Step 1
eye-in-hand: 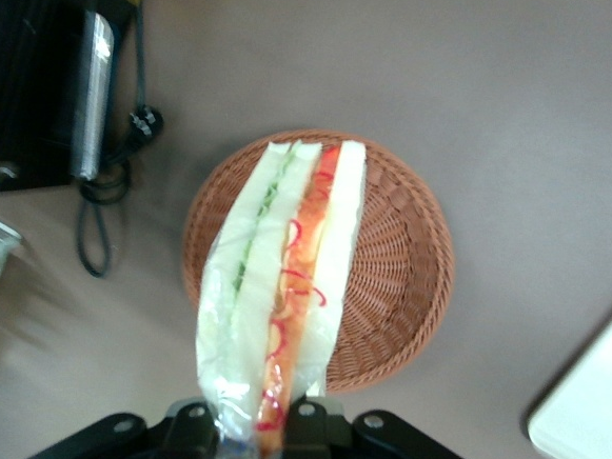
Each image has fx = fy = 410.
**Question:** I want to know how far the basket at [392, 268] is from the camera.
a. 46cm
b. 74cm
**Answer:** a

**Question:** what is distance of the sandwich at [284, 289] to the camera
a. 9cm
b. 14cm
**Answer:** b

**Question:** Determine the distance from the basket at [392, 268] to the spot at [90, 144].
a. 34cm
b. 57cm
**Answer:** a

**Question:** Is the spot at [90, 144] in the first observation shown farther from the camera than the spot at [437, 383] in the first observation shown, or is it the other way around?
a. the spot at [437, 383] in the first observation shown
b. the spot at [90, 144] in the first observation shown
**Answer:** a

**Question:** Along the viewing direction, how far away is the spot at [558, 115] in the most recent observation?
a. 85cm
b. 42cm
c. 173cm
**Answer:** b

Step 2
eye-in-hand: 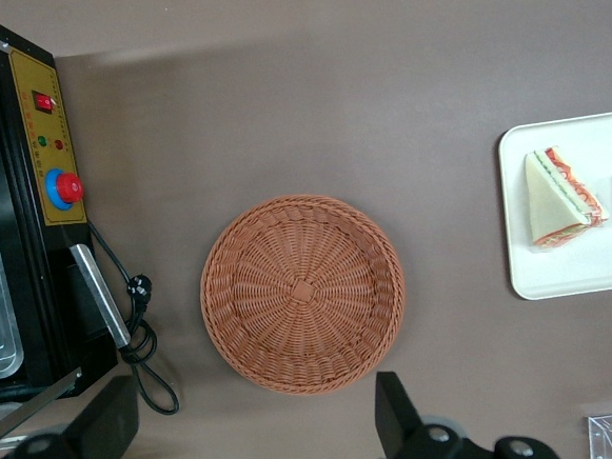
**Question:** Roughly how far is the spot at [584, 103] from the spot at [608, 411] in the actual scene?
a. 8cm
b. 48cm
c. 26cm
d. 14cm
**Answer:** b

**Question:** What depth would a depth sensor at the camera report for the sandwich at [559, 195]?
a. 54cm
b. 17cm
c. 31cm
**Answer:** a

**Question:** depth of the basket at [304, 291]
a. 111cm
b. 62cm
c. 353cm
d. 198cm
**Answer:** b

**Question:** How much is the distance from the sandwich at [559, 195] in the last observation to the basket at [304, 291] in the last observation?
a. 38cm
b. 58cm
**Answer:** a

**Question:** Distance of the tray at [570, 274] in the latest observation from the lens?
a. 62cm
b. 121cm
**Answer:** a

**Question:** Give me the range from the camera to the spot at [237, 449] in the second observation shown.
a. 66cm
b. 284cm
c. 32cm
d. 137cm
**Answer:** a

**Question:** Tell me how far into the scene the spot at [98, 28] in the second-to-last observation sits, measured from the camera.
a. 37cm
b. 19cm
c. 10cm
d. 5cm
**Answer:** a

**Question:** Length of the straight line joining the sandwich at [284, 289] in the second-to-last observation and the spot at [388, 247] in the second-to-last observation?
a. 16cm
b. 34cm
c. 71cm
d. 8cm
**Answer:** b

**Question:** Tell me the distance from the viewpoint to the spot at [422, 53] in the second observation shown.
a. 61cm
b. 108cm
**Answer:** a

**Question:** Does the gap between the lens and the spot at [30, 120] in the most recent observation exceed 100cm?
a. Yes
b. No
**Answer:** b

